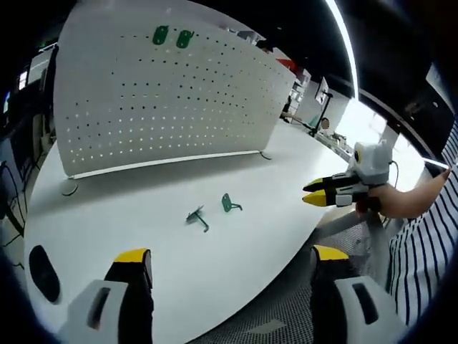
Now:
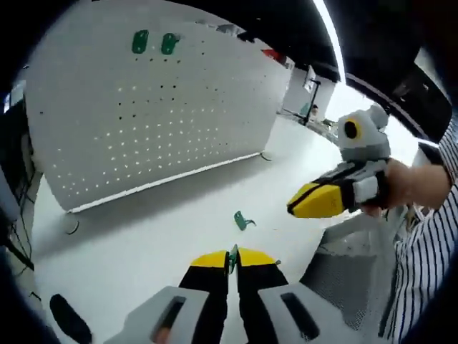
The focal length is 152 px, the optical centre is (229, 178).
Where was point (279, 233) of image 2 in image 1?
[266, 222]
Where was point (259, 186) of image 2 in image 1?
[254, 179]
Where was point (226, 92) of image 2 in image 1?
[229, 87]
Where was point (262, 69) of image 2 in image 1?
[266, 70]
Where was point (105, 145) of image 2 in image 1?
[115, 118]
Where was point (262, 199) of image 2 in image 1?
[254, 190]
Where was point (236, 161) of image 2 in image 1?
[236, 155]
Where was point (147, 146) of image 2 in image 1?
[152, 125]
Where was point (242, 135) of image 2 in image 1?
[243, 130]
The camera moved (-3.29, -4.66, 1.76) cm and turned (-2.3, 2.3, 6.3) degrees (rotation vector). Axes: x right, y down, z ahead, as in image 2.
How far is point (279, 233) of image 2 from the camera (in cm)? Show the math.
Same point in image 1: (266, 222)
Lens distortion: too large to triangulate
Depth by eye: about 31.9 cm
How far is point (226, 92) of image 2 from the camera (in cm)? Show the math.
Same point in image 1: (229, 87)
Lens distortion: too large to triangulate
Depth by eye: about 32.0 cm
